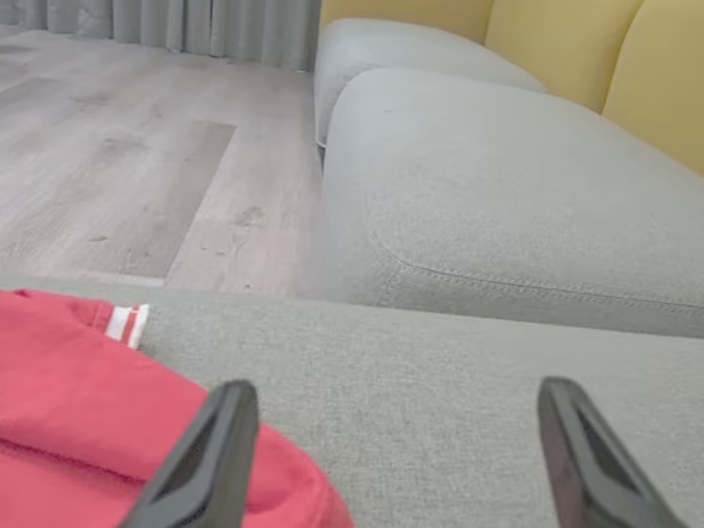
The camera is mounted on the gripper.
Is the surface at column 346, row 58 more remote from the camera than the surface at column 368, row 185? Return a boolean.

True

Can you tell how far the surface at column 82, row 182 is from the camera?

1.63 metres

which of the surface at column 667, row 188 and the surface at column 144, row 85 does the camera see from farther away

The surface at column 144, row 85

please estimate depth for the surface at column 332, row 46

2.16 metres

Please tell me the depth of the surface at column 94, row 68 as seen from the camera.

2.78 metres

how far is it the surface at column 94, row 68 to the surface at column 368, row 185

2.33 metres

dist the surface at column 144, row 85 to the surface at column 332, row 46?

0.83 metres

